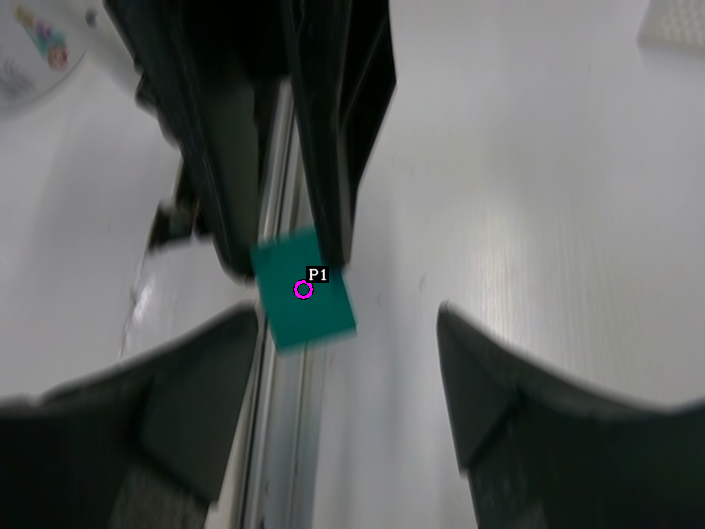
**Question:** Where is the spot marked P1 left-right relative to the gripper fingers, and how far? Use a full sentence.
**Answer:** With respect to the gripper tips, the lateral displacement of the spot marked P1 is 1.2 cm left.

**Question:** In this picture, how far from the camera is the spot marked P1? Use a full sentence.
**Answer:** Looking through the camera, the spot marked P1 is about 13.0 cm away.

